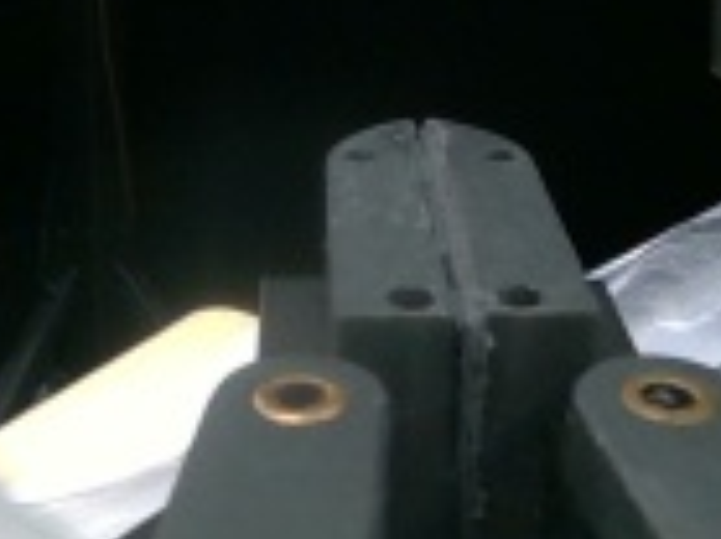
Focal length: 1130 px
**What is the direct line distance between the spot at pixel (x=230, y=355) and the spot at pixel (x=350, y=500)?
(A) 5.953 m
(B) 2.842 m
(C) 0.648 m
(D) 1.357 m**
C

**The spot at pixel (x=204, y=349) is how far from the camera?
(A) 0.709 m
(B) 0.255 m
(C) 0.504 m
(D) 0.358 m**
A

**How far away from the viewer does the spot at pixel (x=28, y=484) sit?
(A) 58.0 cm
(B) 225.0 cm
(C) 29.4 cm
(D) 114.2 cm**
A

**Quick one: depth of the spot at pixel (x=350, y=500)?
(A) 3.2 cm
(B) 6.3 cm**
B

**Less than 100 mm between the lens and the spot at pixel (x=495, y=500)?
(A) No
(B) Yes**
B

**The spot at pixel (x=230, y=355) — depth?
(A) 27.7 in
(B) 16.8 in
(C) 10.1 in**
A

